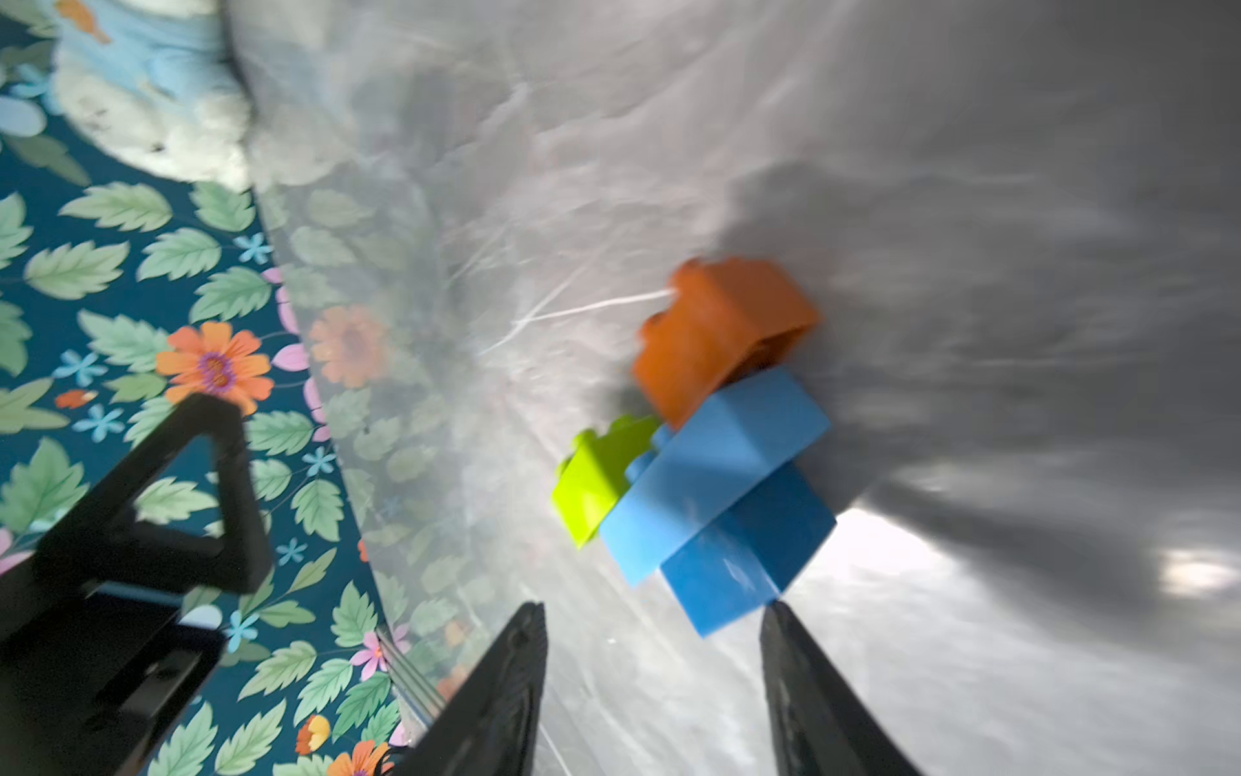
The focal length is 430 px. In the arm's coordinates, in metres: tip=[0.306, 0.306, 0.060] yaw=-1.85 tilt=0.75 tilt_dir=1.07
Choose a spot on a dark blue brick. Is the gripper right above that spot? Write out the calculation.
Dark blue brick: pixel (752, 551)
Going straight down, the gripper lands at: (692, 579)
Offset right in the picture ≈ 0.015 m
Offset up in the picture ≈ 0.017 m
Picture right, in the arm's axes = (cos(yaw), sin(yaw)) = (cos(-1.85), sin(-1.85)) = (-0.276, -0.961)
Picture up, in the arm's axes = (-sin(yaw), cos(yaw)) = (0.961, -0.276)
Move = offset right × picture right + offset up × picture up = 0.015 × (-0.276, -0.961) + 0.017 × (0.961, -0.276) = (0.012, -0.019) m
New position = tip + move = (0.306, 0.306) + (0.012, -0.019) = (0.318, 0.287) m
Length of the move = √(0.012² + (-0.019)²) = 0.022 m
Lined up (within 0.02 m)? 0.022 ≥ 0.02, so no
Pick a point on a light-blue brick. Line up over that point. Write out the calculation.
Light-blue brick: pixel (718, 463)
Going straight down, the gripper lands at: (692, 579)
Offset right in the picture ≈ 0.007 m
Offset up in the picture ≈ 0.034 m
Picture right, in the arm's axes = (cos(yaw), sin(yaw)) = (cos(-1.85), sin(-1.85)) = (-0.276, -0.961)
Picture up, in the arm's axes = (-sin(yaw), cos(yaw)) = (0.961, -0.276)
Move = offset right × picture right + offset up × picture up = 0.007 × (-0.276, -0.961) + 0.034 × (0.961, -0.276) = (0.031, -0.016) m
New position = tip + move = (0.306, 0.306) + (0.031, -0.016) = (0.337, 0.290) m
Length of the move = √(0.031² + (-0.016)²) = 0.035 m
Lined up to begin with (within 0.02 m)? 0.035 ≥ 0.02, so no
